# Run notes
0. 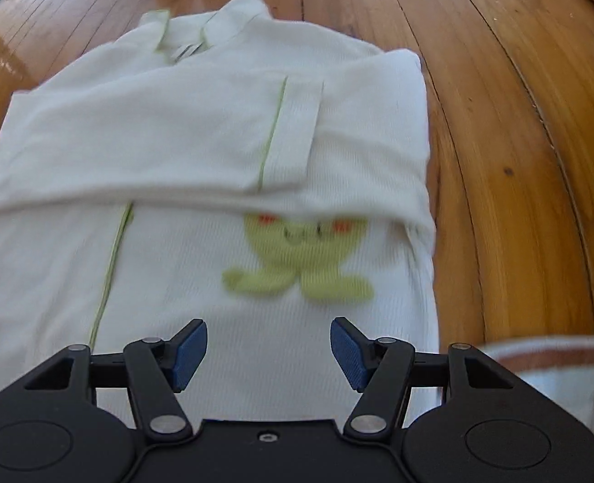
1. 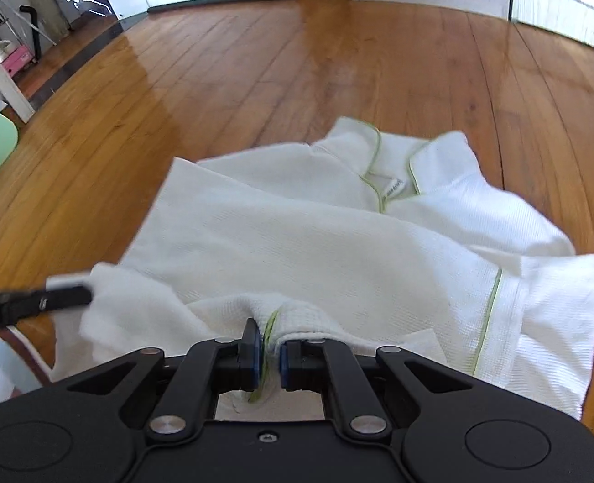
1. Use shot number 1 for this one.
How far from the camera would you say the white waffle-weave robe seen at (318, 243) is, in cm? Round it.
Roughly 32 centimetres.
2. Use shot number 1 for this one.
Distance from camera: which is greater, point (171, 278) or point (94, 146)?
Point (94, 146).
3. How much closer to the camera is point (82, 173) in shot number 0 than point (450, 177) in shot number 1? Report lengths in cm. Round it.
9 centimetres.
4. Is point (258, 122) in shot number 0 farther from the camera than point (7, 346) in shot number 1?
Nope.
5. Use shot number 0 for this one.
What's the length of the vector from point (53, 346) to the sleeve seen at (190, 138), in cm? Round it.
Roughly 21 centimetres.
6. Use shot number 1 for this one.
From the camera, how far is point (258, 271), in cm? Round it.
Roughly 32 centimetres.
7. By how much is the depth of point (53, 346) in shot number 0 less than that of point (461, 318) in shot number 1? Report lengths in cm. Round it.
5 centimetres.
